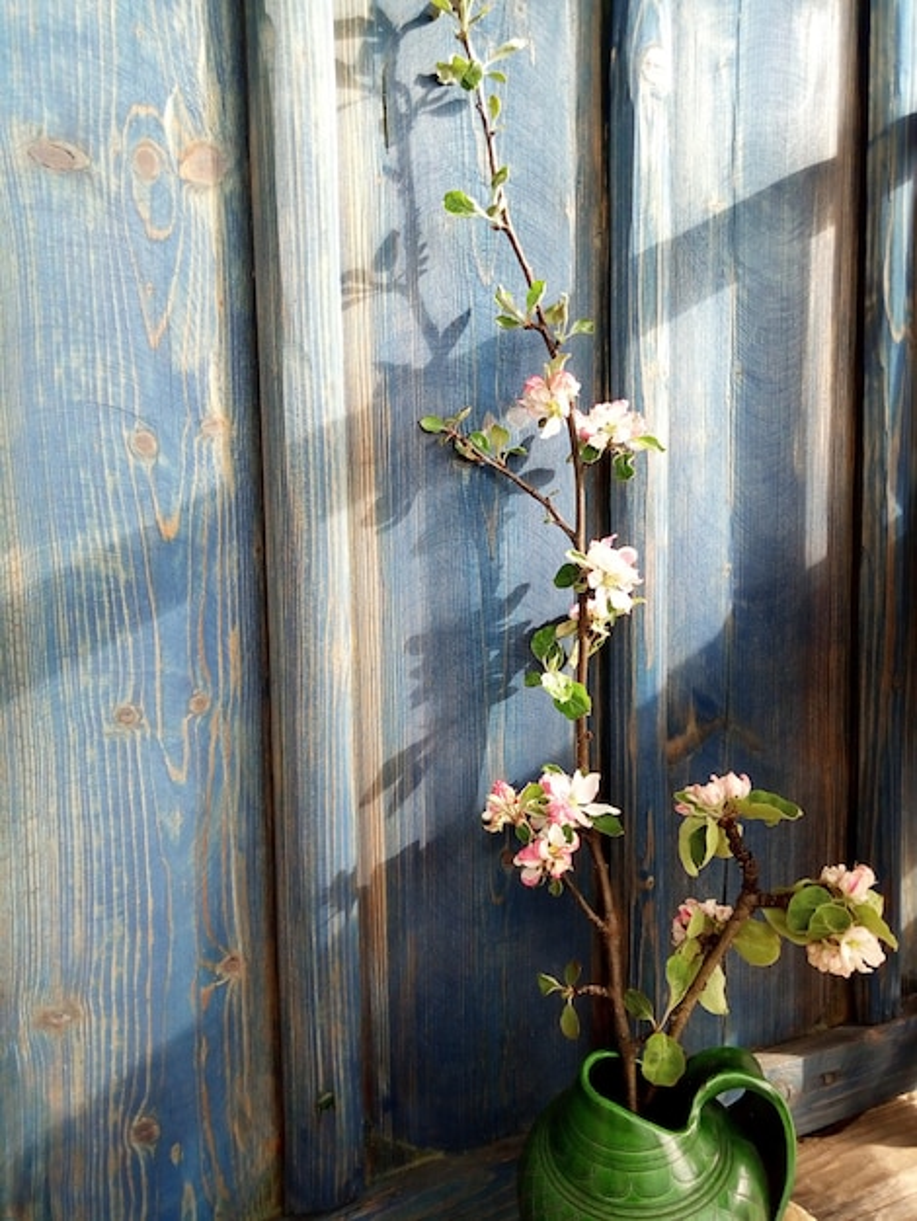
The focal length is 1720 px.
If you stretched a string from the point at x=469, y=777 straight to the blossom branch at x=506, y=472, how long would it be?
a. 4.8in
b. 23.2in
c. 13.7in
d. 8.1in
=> d
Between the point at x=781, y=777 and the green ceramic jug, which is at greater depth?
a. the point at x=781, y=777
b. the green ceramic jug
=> a
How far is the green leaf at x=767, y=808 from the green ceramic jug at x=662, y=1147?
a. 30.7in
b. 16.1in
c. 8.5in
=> c
